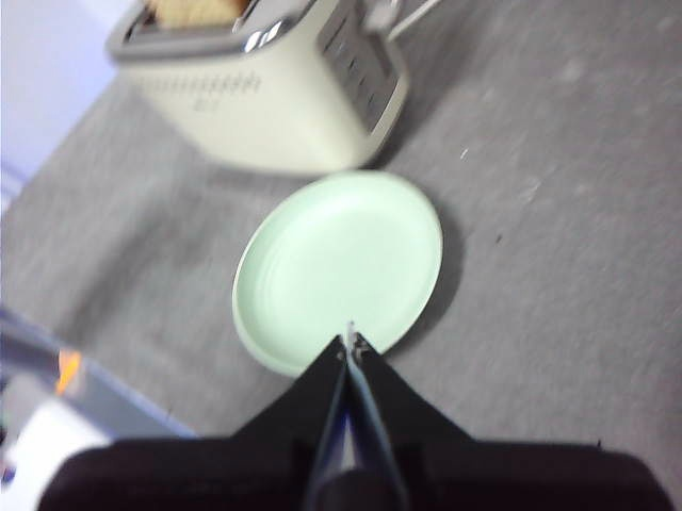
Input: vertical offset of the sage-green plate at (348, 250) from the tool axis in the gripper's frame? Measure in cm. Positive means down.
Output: 8.5
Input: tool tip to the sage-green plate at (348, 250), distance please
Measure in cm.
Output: 31.0
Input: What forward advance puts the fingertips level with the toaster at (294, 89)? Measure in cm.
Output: 29.3
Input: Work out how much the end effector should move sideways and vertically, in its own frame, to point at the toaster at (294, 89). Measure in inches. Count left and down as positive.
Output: (1.7, -2.2)
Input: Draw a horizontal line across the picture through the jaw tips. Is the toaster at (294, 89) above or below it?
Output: above
